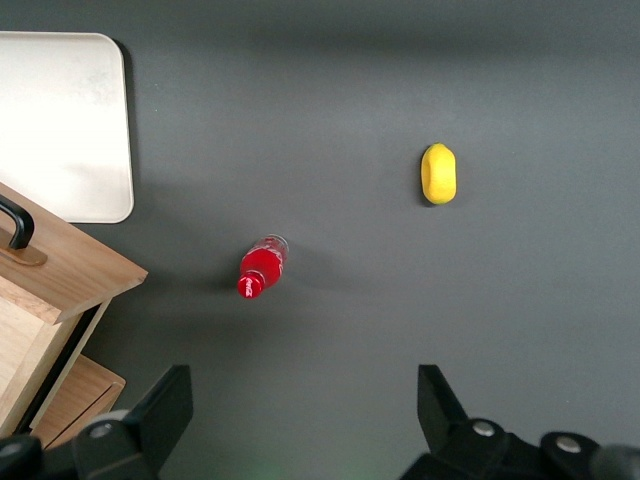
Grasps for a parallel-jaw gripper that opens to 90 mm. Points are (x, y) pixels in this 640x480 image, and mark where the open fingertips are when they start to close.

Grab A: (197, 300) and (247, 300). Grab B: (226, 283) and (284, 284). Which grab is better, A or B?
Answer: B

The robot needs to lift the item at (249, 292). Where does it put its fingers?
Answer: [[242, 260], [266, 296]]

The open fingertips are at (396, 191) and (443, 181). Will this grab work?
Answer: No

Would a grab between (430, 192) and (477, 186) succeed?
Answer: No

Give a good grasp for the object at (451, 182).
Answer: [[411, 182], [460, 175]]

